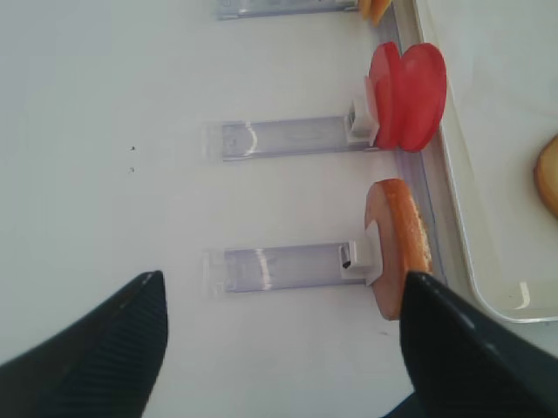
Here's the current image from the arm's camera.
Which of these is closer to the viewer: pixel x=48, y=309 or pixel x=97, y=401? pixel x=97, y=401
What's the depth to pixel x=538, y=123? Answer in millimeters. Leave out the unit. 378
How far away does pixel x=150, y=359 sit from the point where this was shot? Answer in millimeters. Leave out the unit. 107
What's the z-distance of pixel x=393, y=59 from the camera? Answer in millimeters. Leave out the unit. 310
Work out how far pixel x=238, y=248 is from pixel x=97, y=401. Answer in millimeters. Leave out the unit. 265
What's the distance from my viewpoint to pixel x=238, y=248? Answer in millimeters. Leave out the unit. 344
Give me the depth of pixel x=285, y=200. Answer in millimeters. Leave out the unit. 357
